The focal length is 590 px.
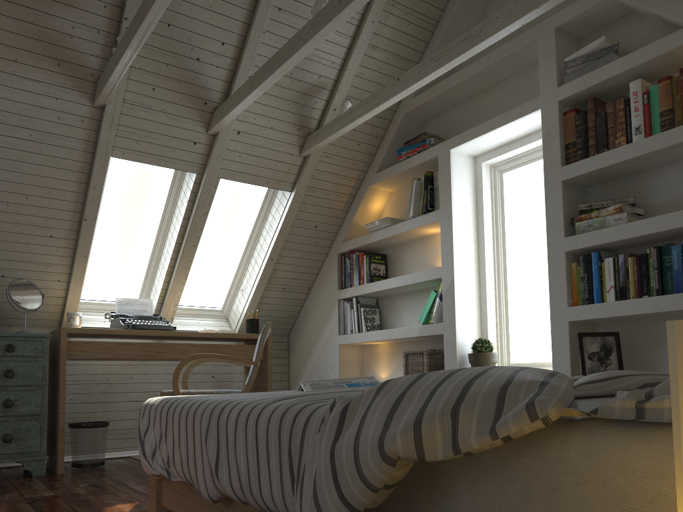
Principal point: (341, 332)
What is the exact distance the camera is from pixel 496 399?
0.68 metres

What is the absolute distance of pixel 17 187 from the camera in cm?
305

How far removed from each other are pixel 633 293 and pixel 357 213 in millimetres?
2041

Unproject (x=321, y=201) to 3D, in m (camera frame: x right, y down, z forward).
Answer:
(-0.14, -0.88, 3.94)

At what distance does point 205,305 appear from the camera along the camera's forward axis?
447 cm

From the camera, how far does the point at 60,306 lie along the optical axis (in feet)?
12.0

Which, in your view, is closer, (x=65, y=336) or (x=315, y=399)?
(x=315, y=399)

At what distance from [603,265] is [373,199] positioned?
5.97 feet

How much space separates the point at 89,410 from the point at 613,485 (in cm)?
378

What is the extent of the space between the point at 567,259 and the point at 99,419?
118 inches

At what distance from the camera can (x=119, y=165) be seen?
11.4ft

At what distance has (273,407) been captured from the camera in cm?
106

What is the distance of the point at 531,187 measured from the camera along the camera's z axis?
3.28 meters

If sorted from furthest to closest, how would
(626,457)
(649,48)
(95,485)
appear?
1. (95,485)
2. (649,48)
3. (626,457)

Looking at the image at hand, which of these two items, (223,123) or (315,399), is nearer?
(315,399)

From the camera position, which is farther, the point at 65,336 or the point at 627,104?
the point at 65,336

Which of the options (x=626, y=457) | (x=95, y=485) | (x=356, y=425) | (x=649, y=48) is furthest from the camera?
(x=95, y=485)

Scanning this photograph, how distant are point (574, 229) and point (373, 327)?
1.59m

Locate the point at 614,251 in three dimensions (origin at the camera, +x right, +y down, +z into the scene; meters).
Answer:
(1.25, -0.37, 2.69)

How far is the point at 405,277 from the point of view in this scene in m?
3.58

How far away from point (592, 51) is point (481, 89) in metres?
0.82

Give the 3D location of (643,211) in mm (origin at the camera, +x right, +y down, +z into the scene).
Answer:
(1339, -537, 2597)

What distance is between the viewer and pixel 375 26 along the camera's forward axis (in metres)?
3.23
